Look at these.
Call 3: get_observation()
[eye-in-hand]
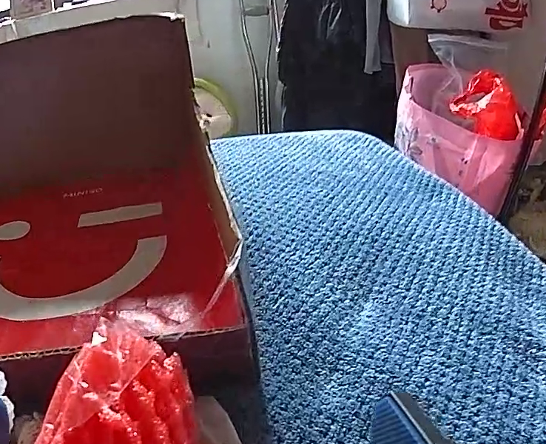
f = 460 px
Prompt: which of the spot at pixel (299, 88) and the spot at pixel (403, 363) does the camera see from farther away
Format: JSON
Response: {"estimate": "spot at pixel (299, 88)"}

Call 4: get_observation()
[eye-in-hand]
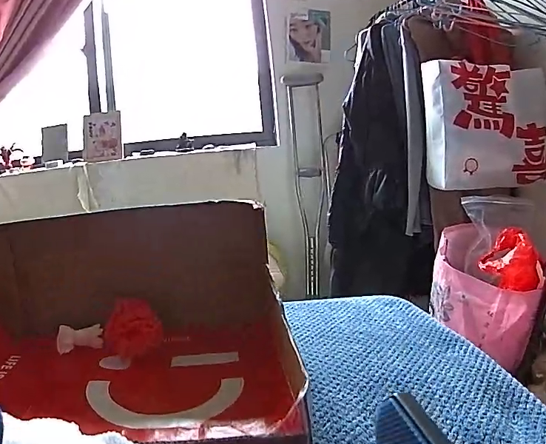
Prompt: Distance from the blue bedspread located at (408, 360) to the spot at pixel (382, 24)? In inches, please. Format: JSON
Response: {"estimate_in": 45.0}

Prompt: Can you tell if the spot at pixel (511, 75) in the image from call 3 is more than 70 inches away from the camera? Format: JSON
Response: {"estimate": false}

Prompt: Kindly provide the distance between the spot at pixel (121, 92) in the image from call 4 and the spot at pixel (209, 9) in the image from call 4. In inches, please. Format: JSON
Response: {"estimate_in": 23.3}

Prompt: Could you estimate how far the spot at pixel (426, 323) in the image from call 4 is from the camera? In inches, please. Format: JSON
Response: {"estimate_in": 19.3}

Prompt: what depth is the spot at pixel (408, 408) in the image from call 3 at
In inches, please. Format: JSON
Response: {"estimate_in": 3.8}

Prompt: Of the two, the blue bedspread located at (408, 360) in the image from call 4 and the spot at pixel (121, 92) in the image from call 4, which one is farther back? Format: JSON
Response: {"estimate": "spot at pixel (121, 92) in the image from call 4"}

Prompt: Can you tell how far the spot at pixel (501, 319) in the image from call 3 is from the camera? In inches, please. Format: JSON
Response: {"estimate_in": 8.6}

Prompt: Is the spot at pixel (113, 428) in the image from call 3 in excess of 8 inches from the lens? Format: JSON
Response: {"estimate": false}

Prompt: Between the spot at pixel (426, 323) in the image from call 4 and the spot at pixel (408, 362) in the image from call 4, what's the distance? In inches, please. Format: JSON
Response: {"estimate_in": 4.2}

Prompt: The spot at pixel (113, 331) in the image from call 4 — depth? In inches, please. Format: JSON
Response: {"estimate_in": 16.0}

